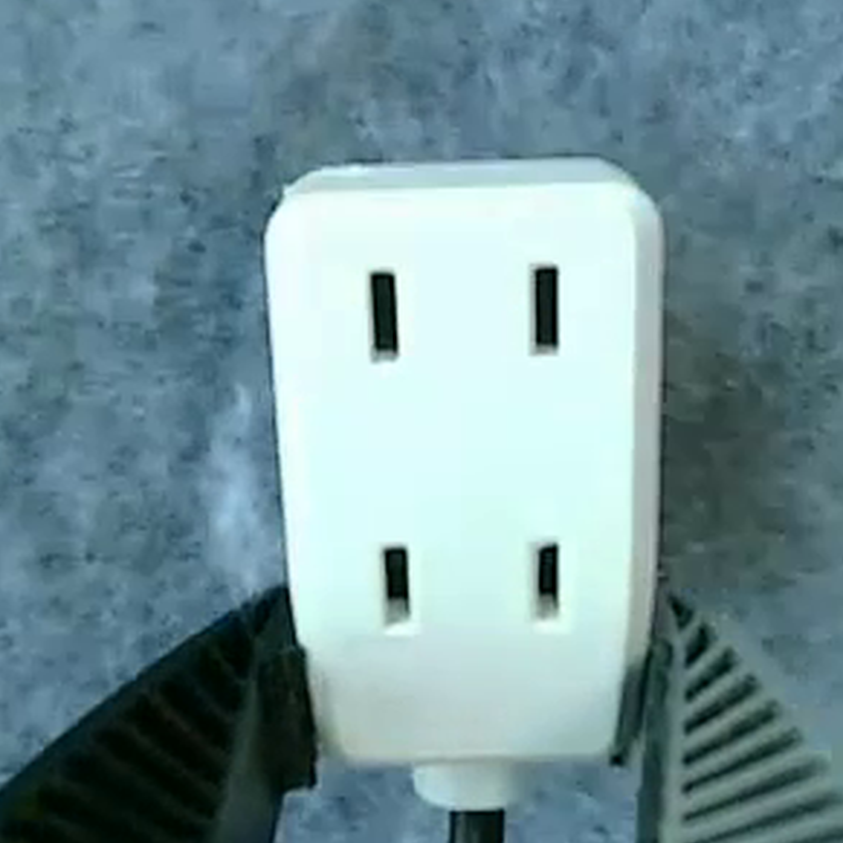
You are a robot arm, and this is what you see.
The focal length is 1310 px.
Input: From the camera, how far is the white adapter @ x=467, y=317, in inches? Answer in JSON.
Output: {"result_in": 4.1}
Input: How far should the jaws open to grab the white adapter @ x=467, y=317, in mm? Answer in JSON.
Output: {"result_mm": 32}
